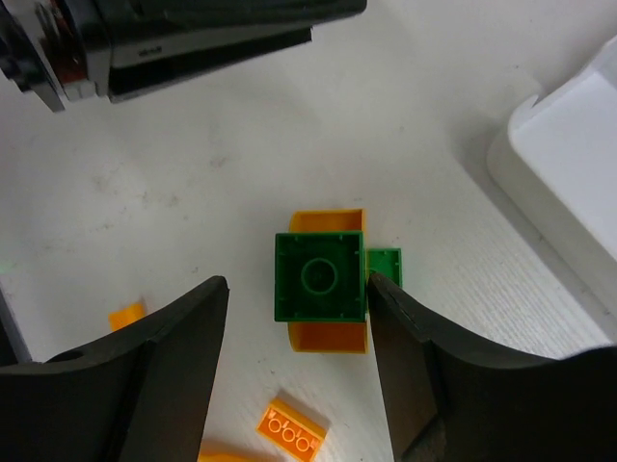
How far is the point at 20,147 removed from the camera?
25.0cm

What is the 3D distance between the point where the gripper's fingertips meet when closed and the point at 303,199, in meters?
0.071

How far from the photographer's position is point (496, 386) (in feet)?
0.151

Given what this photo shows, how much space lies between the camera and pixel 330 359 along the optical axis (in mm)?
194

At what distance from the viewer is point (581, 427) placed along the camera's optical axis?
3.7cm

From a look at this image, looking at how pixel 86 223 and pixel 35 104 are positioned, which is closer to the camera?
pixel 86 223

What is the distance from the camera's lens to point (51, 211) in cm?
23.8

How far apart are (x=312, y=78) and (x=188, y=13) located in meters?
0.142

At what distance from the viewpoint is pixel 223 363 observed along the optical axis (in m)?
0.203

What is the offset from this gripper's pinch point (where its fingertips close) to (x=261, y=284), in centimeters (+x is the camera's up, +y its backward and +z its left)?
(-0.8, -5.7, 2.1)

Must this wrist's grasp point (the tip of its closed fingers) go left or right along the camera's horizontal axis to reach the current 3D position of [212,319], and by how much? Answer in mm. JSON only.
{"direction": "left", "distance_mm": 27}

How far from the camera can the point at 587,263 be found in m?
0.174

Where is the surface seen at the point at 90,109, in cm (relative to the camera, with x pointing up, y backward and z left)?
(8.1, -24.4, 14.3)

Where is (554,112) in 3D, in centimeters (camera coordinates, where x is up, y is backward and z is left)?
(6.1, -18.9, -12.3)

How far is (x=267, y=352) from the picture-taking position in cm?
20.0

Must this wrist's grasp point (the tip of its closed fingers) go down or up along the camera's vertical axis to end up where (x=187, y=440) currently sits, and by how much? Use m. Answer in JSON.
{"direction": "down", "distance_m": 0.035}

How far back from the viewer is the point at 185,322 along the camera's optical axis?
0.324ft

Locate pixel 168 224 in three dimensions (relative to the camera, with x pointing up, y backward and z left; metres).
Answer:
(0.005, -0.222, 0.083)

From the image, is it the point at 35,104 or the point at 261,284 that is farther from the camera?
the point at 35,104

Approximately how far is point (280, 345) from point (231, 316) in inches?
1.21

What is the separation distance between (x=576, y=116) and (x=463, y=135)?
54mm

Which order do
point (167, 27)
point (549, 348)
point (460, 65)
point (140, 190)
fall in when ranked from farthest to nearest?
point (140, 190) → point (460, 65) → point (549, 348) → point (167, 27)

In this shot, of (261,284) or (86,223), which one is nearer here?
(261,284)

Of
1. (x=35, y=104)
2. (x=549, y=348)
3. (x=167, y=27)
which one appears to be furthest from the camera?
(x=35, y=104)

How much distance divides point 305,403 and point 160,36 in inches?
6.80

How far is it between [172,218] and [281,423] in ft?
0.418

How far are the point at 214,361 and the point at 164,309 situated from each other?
0.031 m
